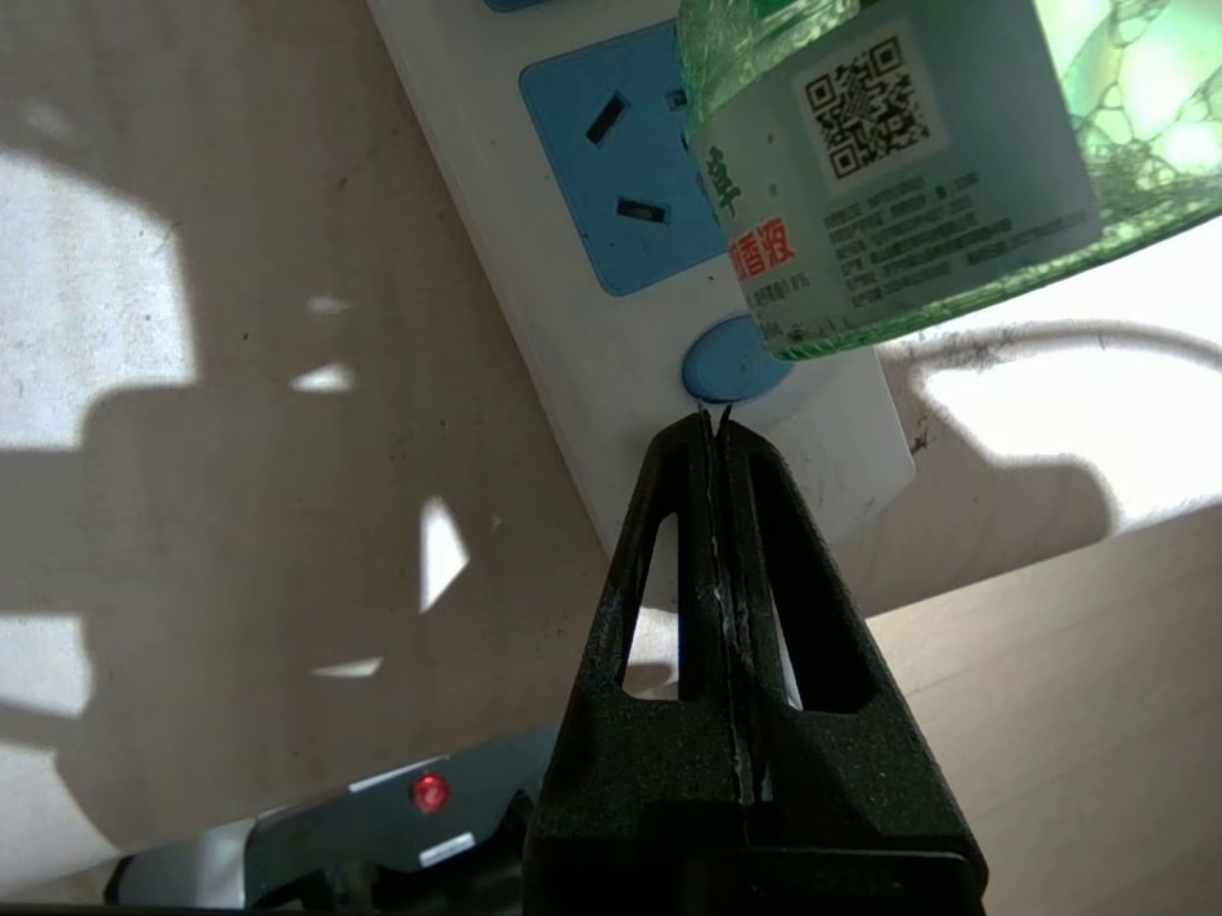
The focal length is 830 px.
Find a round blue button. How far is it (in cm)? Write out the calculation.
Location: (729, 368)
Endpoints: (704, 334), (753, 397)
Size in pixels = √((753 - 704)² + (397 - 334)²) = 80 px
Real size ≈ 1.4 cm
Depth = focal length × real size / size in pixels = 830 × 1.4 / 80 = 14.5 cm
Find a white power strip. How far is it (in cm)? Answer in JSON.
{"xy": [603, 342], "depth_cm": 13.7}
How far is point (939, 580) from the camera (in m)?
0.190
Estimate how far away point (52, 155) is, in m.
0.111
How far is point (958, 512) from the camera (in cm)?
19.1
